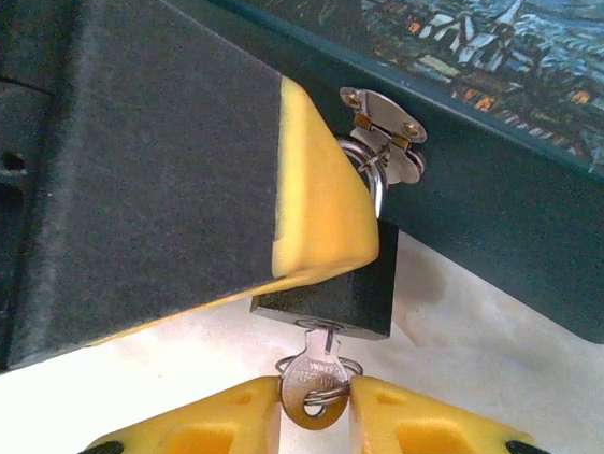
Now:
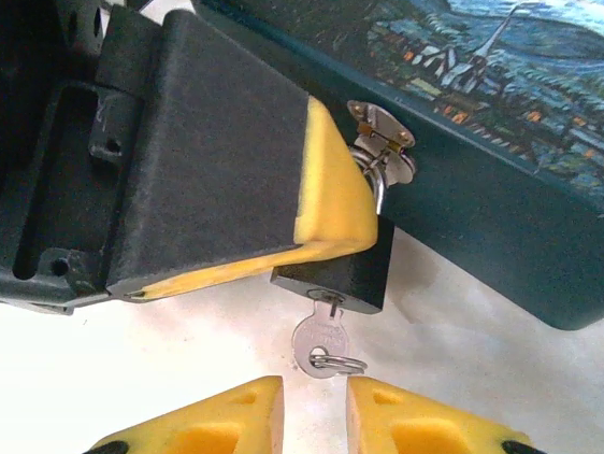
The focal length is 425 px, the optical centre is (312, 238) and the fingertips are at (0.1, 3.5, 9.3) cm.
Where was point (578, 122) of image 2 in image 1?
out of view
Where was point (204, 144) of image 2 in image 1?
[139, 152]
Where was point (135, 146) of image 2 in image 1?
[41, 161]
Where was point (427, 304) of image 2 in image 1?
[438, 321]
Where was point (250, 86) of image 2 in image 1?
[201, 68]
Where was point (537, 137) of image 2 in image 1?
[588, 124]
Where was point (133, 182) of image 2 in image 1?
[39, 213]
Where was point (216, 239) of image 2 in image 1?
[164, 283]
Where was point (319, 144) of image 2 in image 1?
[299, 141]
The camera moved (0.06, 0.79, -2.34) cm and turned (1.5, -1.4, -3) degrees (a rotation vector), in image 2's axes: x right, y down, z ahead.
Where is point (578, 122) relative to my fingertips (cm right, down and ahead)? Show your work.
Same point in image 1: out of view, so can't triangulate
Depth by eye ≈ 10.2 cm
Right of the camera = (x - centre x) · depth / focal length = (578 - 312) · 10.2 / 425 = 6.4 cm
Down from the camera = (y - centre y) · depth / focal length = (122 - 238) · 10.2 / 425 = -2.8 cm
From the fingertips = (right, down, depth) - fingertips = (6.4, -2.8, 10.2) - (0.1, 3.5, 9.3) = (6.3, -6.3, 0.9) cm
Between the fingers? no
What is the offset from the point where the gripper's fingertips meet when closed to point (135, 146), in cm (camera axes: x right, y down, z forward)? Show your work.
Same point in image 1: (41, 161)
Lens distortion: small
With the camera's turn undone = (41, 161) rotated by (-1.5, 1.4, 3) degrees = (61, 160)
Shift in x = 61 - 135 = -74 px
Pixels from centre = 61 - 312 = -251 px
Depth = (focal length · move right - pixels from centre · move ahead) / shift = (425 · 0.06 - (-251) · (-2.34)) / (-74) = (25.5 - 587.34) / (-74) = -561.84 / (-74) = 7.6 cm
Right of the camera = (x - centre x) · depth / focal length = (135 - 312) · 7.6 / 425 = -3.2 cm
Down from the camera = (y - centre y) · depth / focal length = (146 - 238) · 7.6 / 425 = -1.6 cm
From the fingertips = (right, down, depth) - fingertips = (-3.2, -1.6, 7.6) - (0.1, 3.5, 9.3) = (-3.3, -5.1, -1.7) cm
Between the fingers? no
